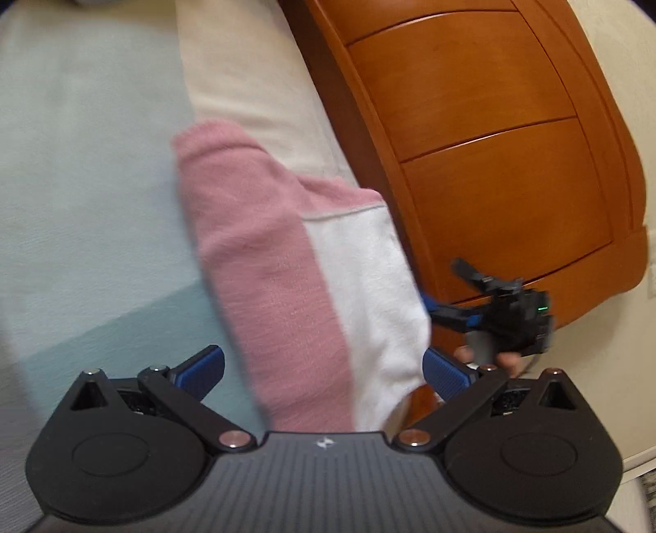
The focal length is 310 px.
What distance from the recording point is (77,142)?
9.1 cm

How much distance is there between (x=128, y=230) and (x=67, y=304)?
0.142ft

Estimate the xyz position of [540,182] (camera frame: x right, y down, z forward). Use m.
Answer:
(0.403, -0.176, 0.446)

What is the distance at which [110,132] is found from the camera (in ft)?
0.351

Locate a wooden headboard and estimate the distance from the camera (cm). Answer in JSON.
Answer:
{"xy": [492, 164], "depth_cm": 46.8}

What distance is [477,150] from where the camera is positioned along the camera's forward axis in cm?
47.0

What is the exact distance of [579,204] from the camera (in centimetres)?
43.2

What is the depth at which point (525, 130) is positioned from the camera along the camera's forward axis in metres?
0.433

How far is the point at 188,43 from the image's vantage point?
162mm

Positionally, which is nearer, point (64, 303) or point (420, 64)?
point (64, 303)

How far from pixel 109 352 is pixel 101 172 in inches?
3.03

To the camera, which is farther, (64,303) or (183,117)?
(183,117)

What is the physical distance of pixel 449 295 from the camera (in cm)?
54.7

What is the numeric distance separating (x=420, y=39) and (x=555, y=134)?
0.323 metres

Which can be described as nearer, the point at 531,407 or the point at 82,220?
the point at 531,407

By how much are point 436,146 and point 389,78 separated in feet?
0.529

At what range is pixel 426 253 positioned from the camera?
1.770 ft

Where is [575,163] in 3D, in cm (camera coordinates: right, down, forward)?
(49.5, -22.4, 41.9)
